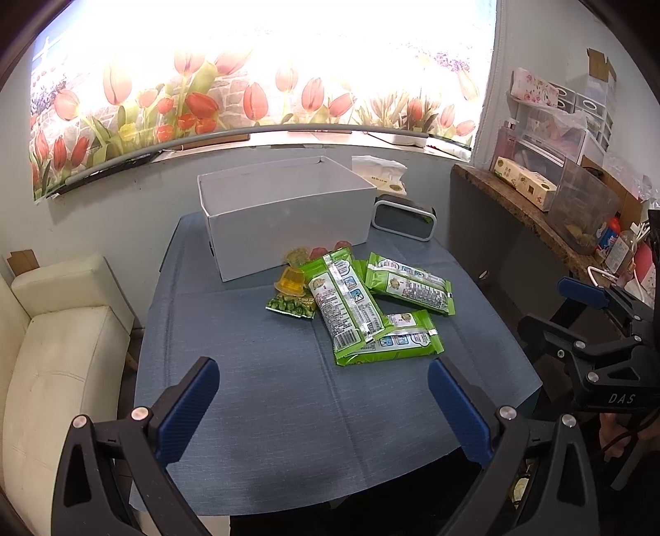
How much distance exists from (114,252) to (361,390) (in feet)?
2.788

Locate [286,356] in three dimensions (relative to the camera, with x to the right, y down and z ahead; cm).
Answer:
(-4.9, 8.8, 30.3)

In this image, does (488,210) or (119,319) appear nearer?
(119,319)

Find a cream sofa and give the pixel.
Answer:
(53,350)

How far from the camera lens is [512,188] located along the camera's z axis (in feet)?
2.086

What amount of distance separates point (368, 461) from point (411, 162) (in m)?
0.781

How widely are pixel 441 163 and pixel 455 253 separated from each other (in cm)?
47.1

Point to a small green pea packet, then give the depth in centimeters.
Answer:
[291,306], 33.6 centimeters

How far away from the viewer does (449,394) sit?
87 mm

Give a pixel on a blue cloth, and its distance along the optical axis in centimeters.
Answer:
[268,391], 26.6 centimeters

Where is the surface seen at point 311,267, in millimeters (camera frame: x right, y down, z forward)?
(-21, -25, 368)

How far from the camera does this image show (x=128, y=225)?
0.585 m

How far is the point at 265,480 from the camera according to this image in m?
0.192

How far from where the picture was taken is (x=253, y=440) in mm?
222

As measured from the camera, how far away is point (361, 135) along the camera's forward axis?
76.7 cm

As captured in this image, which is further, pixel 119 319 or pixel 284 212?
pixel 119 319

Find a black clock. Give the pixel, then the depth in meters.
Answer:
(404, 216), 0.498 meters

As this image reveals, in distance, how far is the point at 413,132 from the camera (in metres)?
0.653

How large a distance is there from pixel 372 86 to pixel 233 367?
71.3 centimetres

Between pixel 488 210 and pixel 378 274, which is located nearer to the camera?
pixel 378 274

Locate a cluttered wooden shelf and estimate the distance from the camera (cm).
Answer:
(536, 214), 49.9 cm

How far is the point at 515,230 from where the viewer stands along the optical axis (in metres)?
1.051

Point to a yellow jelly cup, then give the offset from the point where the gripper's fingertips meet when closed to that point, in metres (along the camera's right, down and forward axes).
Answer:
(291,282), offset (-0.048, -0.038, 0.221)
